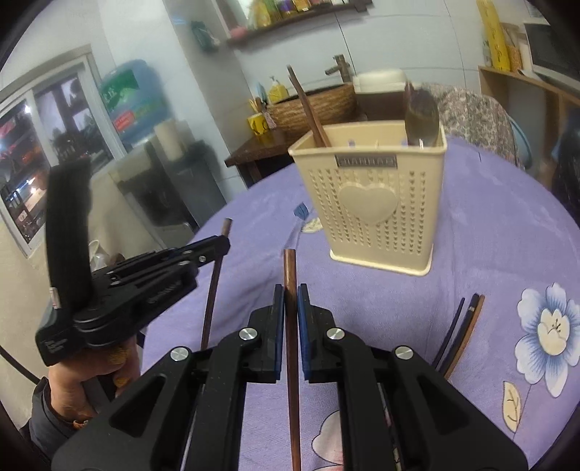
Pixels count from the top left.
1. What's the z-distance of the spot at (350, 262) from the camera? Use m. Digits only.
0.271
2. What's the z-distance of the spot at (314, 264) from the camera? Use m. Digits only.
0.292
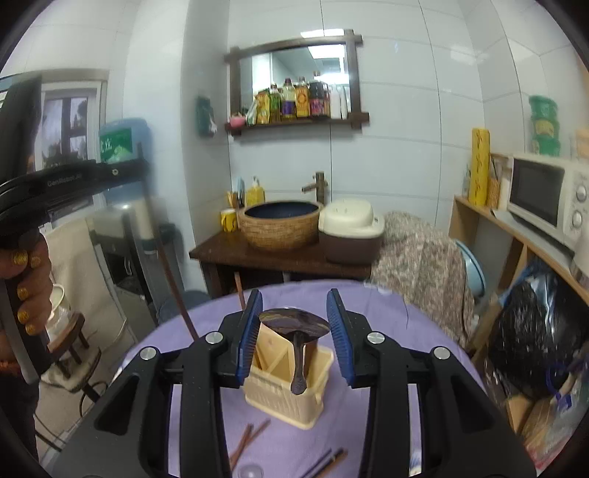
3. What's the z-distance of the purple tablecloth at (368, 302) from the camera? Use m. Digits only.
0.553
4. What's the z-distance of the rice cooker at (350, 235) from the camera? Use m. Digits only.
0.710
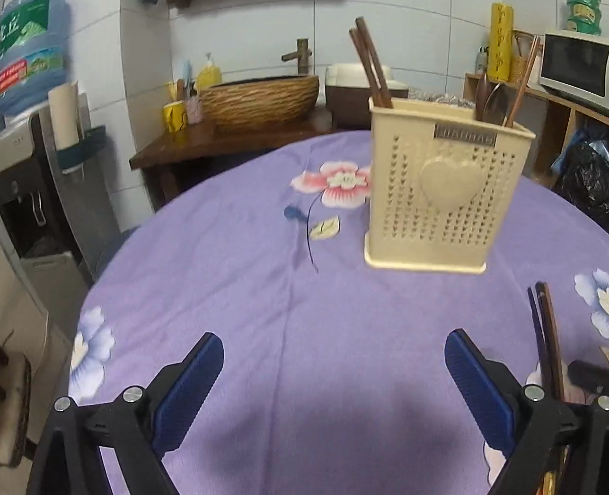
5. What's the z-distance of the woven basin at (260, 98) from the camera? Use m. Digits only.
0.697
6. What's the z-distance of the tap at (300, 55) from the camera? Use m. Digits only.
0.897
